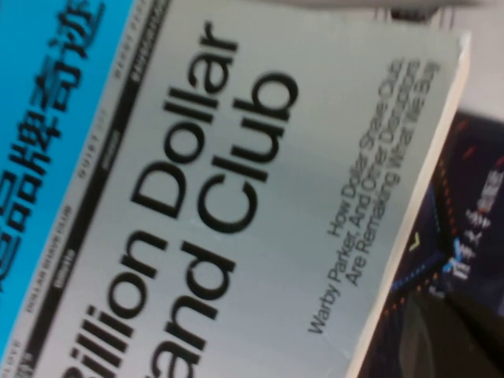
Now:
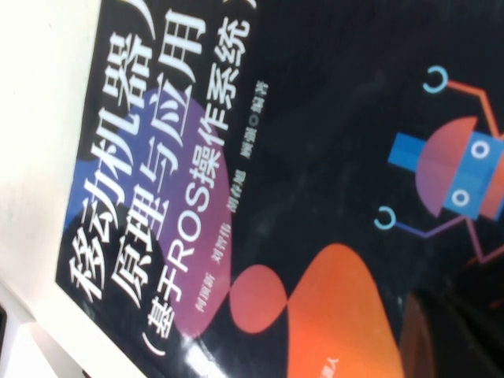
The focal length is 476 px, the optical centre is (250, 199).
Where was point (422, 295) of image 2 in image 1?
on the gripper
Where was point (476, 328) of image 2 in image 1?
on the gripper
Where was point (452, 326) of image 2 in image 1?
on the gripper
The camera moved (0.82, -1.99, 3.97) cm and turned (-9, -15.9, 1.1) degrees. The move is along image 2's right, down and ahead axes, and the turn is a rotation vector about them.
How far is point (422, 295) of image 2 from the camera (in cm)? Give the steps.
In image 1: it moves with the camera, so can't triangulate
Depth by eye ≈ 11.3 cm
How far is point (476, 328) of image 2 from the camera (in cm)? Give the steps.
In image 1: it moves with the camera, so can't triangulate
Depth by eye ≈ 9.6 cm
